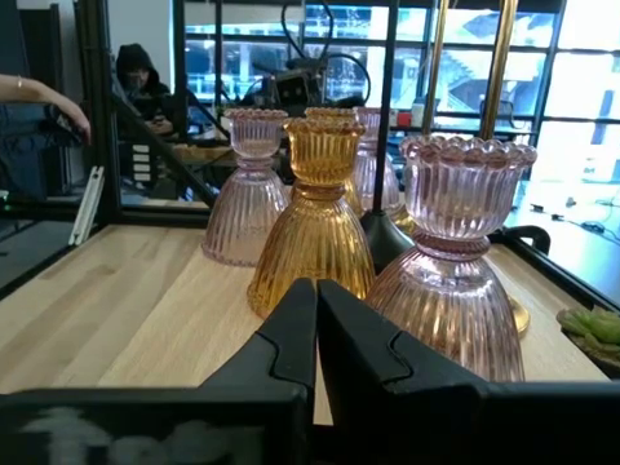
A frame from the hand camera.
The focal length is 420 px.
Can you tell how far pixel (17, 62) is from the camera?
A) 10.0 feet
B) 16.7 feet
A)
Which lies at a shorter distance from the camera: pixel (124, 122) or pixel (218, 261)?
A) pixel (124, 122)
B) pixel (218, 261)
B)
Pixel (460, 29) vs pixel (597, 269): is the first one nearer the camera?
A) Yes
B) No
B)
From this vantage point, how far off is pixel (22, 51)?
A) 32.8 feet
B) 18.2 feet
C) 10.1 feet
C)
